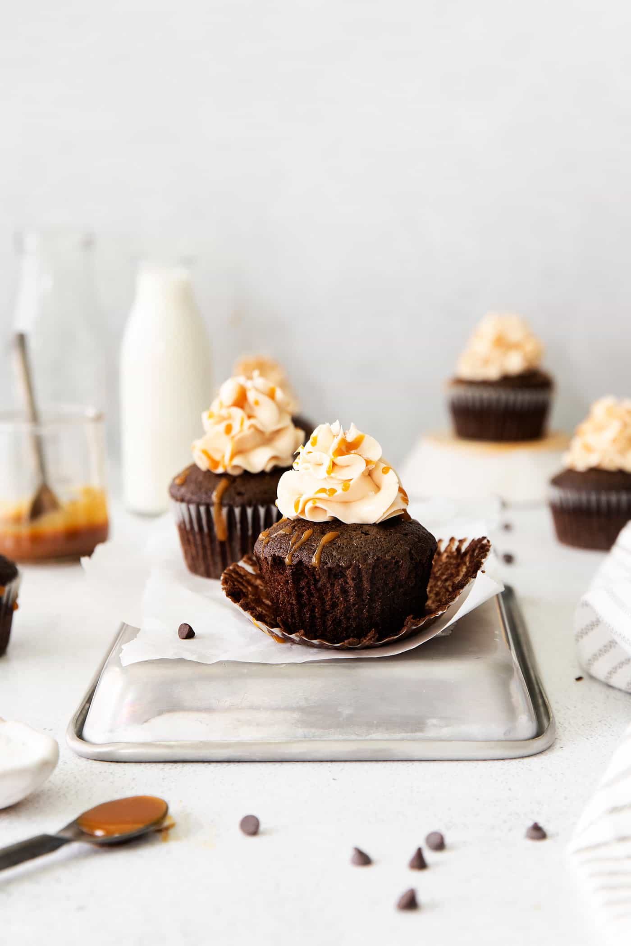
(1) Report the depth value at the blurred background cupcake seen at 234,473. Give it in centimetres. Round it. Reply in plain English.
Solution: In camera coordinates, the blurred background cupcake seen at 234,473 has a depth of 68 cm.
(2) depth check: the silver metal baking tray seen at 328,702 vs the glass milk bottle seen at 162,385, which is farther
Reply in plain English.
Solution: Of the silver metal baking tray seen at 328,702 and the glass milk bottle seen at 162,385, the one farther from the camera is the glass milk bottle.
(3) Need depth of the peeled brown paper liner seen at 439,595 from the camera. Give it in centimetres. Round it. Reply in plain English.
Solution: Measured from the camera, the peeled brown paper liner seen at 439,595 is 60 cm away.
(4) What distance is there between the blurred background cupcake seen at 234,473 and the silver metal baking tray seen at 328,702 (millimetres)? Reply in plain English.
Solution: The distance separating the blurred background cupcake seen at 234,473 and the silver metal baking tray seen at 328,702 is roughly 165 mm.
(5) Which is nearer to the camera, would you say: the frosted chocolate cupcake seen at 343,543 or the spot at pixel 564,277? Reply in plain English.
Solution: Measured from the camera, the closer of the frosted chocolate cupcake seen at 343,543 and the spot at pixel 564,277 is the frosted chocolate cupcake seen at 343,543.
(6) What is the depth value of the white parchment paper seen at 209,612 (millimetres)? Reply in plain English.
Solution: The white parchment paper seen at 209,612 sits 590 mm from the camera.
